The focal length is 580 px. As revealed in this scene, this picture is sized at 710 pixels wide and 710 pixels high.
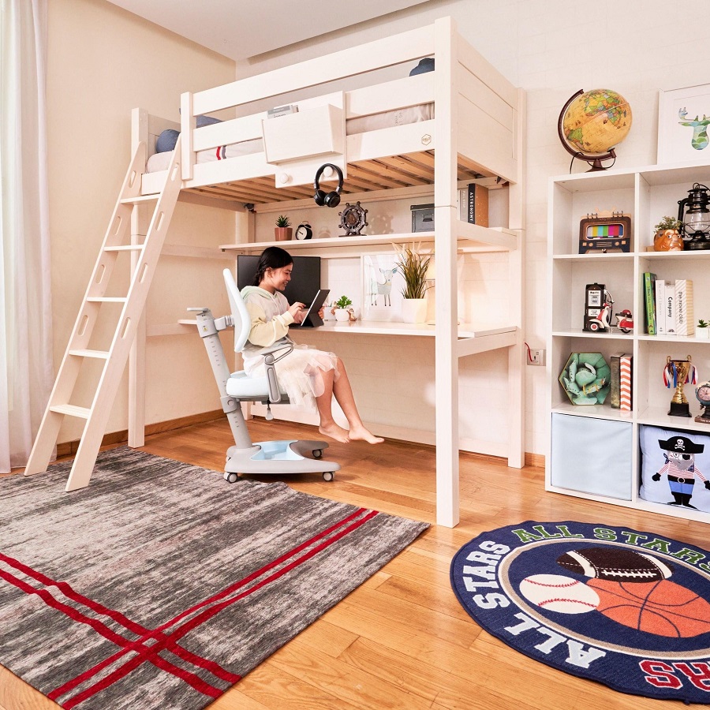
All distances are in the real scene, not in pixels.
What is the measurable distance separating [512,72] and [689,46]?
86 cm

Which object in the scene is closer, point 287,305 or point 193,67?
point 287,305

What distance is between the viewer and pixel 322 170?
8.60ft

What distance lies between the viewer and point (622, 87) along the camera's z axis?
2.82m

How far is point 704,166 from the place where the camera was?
7.82 feet

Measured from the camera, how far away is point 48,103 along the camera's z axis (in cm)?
326

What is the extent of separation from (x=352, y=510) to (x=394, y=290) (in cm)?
151

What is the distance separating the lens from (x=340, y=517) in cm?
245

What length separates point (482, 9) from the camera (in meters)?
3.24

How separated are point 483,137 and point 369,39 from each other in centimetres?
150

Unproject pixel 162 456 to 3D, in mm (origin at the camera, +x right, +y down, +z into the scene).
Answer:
(-1137, 598, 3406)

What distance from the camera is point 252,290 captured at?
2932 millimetres

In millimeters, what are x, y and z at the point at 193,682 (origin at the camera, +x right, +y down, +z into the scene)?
(-396, 804, 1418)

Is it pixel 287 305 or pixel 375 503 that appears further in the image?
pixel 287 305

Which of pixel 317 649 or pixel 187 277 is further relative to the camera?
pixel 187 277

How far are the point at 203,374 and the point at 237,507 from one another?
73.3 inches

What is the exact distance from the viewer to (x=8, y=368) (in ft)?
10.1

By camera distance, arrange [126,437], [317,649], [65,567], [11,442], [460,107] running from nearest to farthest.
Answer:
[317,649] → [65,567] → [460,107] → [11,442] → [126,437]

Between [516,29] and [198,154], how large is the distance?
1.87 metres

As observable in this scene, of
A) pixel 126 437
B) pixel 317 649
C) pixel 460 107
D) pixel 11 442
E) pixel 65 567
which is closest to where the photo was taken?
pixel 317 649

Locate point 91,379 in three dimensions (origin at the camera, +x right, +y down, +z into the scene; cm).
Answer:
(-162, 15, 354)

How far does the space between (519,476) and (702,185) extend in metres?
1.62

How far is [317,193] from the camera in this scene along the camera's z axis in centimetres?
263
